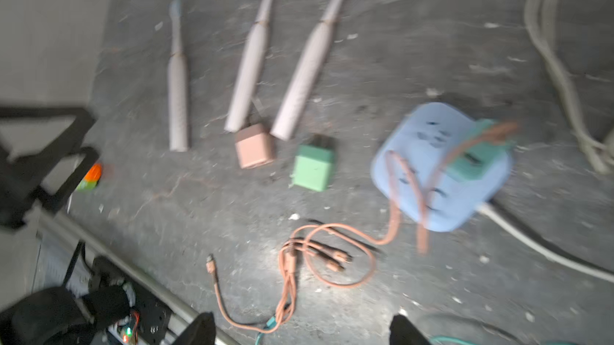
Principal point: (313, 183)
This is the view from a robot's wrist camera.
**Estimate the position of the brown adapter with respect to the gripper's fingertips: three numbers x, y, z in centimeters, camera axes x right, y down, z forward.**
(-6.2, -9.1, 21.3)

